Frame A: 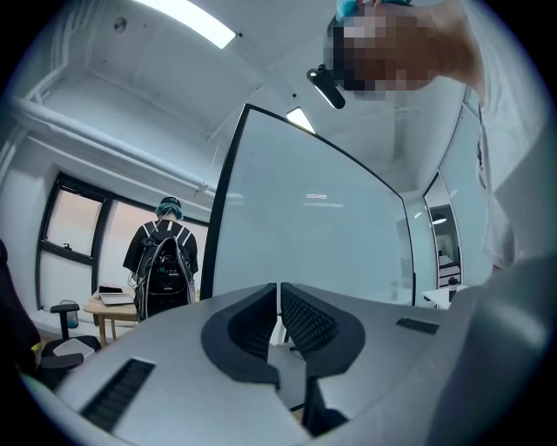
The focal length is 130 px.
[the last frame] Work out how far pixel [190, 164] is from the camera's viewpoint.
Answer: 57.7 inches
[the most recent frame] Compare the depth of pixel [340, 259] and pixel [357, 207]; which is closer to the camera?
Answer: pixel [340, 259]
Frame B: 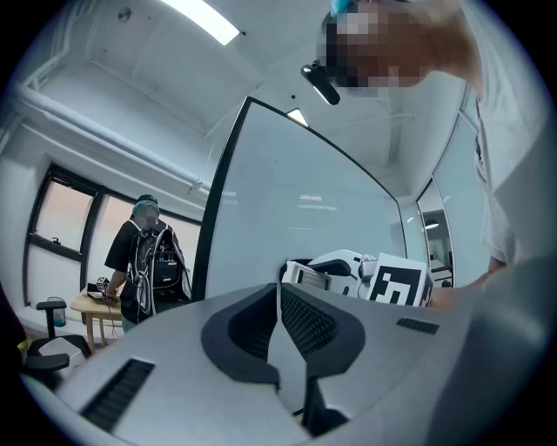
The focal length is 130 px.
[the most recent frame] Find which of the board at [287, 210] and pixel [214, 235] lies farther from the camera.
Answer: the board at [287, 210]
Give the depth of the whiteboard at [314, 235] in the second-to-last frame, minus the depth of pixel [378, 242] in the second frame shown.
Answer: -6.7 inches
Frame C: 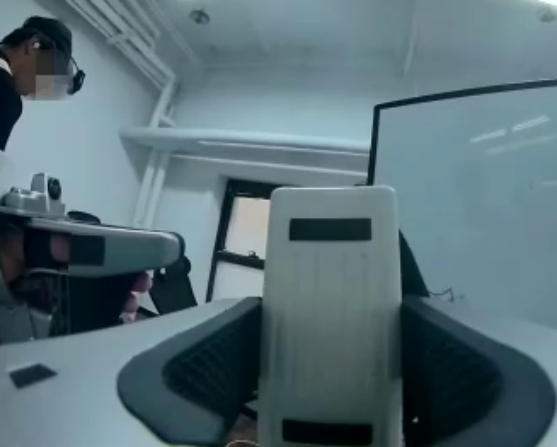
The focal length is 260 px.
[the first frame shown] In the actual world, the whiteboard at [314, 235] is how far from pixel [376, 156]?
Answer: 120.6 inches
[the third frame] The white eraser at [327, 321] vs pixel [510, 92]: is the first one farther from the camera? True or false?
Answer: false
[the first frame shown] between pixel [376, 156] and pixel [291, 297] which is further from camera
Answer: pixel [376, 156]
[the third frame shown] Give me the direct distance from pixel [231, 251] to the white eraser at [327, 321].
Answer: 112.7 inches
